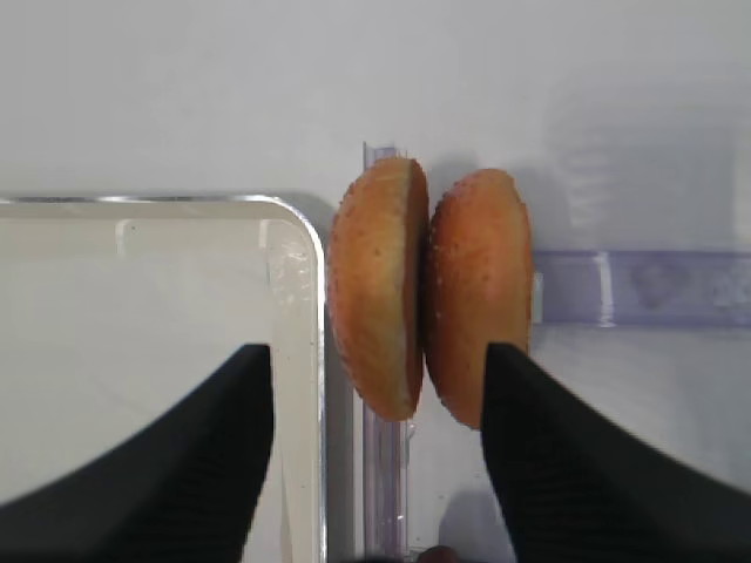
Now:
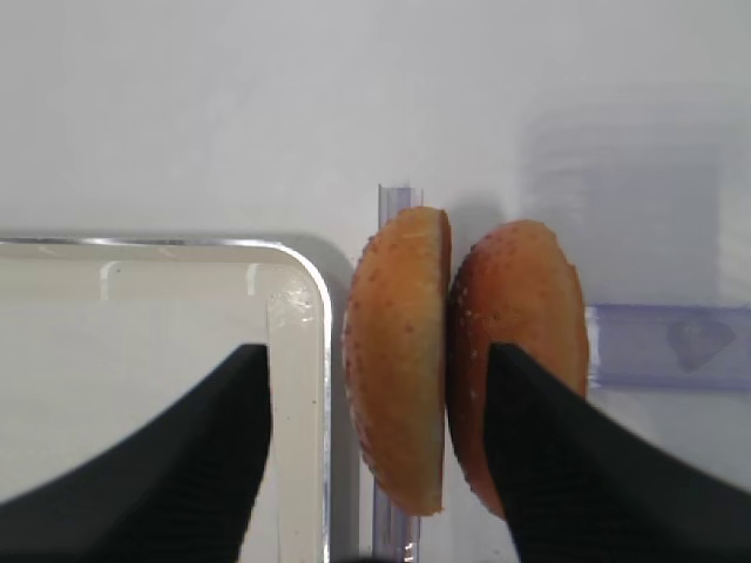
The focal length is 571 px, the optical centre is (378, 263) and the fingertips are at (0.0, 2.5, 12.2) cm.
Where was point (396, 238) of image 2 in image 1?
[370, 181]
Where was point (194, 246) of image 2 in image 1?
[200, 202]
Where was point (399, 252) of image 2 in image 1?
[372, 192]
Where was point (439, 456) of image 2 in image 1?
[405, 359]
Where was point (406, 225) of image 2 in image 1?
[379, 171]
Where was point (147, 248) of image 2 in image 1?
[157, 204]
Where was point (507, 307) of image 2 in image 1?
[466, 239]
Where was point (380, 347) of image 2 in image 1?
[354, 270]
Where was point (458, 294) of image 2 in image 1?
[429, 233]
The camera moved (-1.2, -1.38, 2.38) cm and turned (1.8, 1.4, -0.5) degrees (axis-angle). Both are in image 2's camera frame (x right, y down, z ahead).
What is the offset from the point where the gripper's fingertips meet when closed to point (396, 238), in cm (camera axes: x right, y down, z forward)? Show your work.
In image 1: (370, 181)
Lens distortion: small
With the camera's turn undone = (370, 181) rotated by (-1.8, -1.4, 0.5) degrees = (357, 199)
Parallax in x = 357 - 396 = -39 px
Pixels from centre = 357 - 378 = -21 px
Depth = (focal length * move right - pixels from centre * move ahead) / parallax = (571 * (-1.2) - (-21) * 2.38) / (-39) = (-685.2 - (-49.98)) / (-39) = -635.22 / (-39) = 16.3 cm
Right of the camera = (x - centre x) * depth / focal length = (396 - 378) * 16.3 / 571 = 0.5 cm
Down from the camera = (y - centre y) * depth / focal length = (238 - 263) * 16.3 / 571 = -0.7 cm
Offset = (right, down, depth) - fingertips = (0.5, -0.7, 16.3) - (0.0, 2.5, 12.2) = (0.5, -3.2, 4.1) cm
Between the fingers? no
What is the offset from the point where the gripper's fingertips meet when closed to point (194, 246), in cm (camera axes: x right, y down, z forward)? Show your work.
In image 1: (200, 202)
Lens distortion: small
With the camera's turn undone = (200, 202) rotated by (-1.8, -1.4, 0.5) degrees = (186, 218)
Parallax in y = 218 - 246 = -28 px
Pixels from centre = 218 - 263 = -45 px
Depth = (focal length * move down - pixels from centre * move ahead) / parallax = (571 * (-1.38) - (-45) * 2.38) / (-28) = (-787.98 - (-107.1)) / (-28) = -680.88 / (-28) = 24.3 cm
Right of the camera = (x - centre x) * depth / focal length = (194 - 378) * 24.3 / 571 = -7.8 cm
Down from the camera = (y - centre y) * depth / focal length = (246 - 263) * 24.3 / 571 = -0.7 cm
Offset = (right, down, depth) - fingertips = (-7.8, -0.7, 24.3) - (0.0, 2.5, 12.2) = (-7.8, -3.2, 12.1) cm
Between the fingers? no
